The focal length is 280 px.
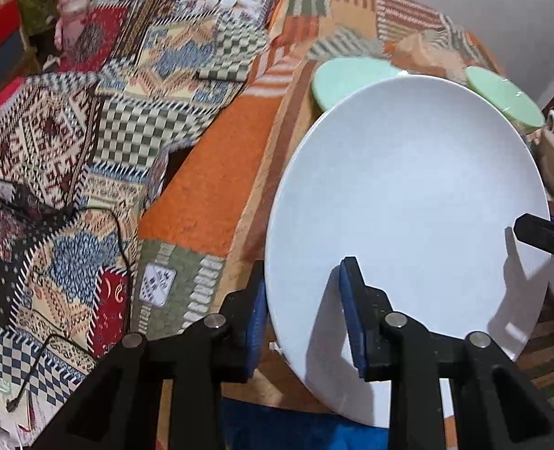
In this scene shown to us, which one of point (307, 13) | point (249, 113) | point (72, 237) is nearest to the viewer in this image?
point (249, 113)

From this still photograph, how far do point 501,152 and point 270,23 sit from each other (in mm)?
529

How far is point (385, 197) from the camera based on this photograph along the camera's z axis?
0.131m

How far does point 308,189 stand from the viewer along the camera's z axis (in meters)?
0.116

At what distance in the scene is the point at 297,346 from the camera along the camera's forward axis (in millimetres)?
103

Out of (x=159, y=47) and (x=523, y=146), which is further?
(x=159, y=47)

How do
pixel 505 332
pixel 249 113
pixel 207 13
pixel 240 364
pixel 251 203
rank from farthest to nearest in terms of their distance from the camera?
pixel 207 13 > pixel 249 113 > pixel 251 203 > pixel 505 332 > pixel 240 364

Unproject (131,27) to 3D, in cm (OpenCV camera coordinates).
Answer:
(-33.9, -41.8, 44.7)

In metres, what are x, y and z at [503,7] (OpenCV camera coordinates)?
(1.324, -1.271, 0.866)

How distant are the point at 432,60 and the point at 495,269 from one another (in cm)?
45.0

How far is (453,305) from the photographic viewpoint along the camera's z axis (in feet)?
0.415

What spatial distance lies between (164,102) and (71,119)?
17.1cm

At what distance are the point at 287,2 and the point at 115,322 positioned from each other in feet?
2.208

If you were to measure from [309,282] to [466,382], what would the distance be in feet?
0.235

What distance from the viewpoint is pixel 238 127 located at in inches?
10.07

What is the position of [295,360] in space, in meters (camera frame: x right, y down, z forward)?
(0.006, 0.053, 0.101)

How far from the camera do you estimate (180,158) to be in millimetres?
245

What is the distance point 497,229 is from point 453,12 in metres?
1.708

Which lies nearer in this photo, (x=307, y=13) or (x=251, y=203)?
(x=251, y=203)

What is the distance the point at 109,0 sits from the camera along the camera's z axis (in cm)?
41.8

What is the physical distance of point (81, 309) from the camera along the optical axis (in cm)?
24.7

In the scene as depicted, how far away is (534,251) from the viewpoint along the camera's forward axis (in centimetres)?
12.6

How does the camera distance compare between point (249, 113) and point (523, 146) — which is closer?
point (523, 146)
